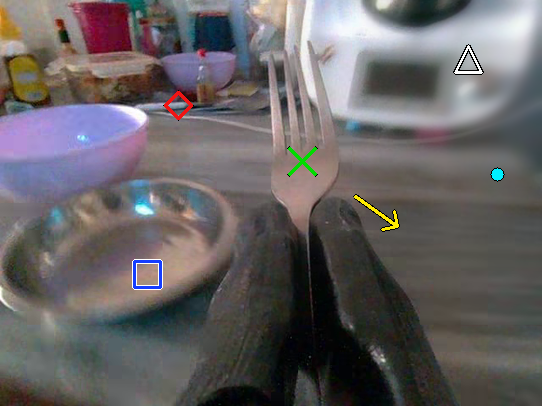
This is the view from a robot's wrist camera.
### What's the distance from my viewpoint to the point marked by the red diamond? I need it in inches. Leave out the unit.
22.0

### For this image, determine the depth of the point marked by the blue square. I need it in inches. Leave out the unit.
8.3

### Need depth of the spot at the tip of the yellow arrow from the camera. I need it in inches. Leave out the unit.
10.4

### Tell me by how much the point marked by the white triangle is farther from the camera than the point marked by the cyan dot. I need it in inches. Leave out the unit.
2.6

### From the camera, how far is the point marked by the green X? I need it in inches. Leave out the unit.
4.6

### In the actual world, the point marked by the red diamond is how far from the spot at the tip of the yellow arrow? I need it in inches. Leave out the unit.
16.5

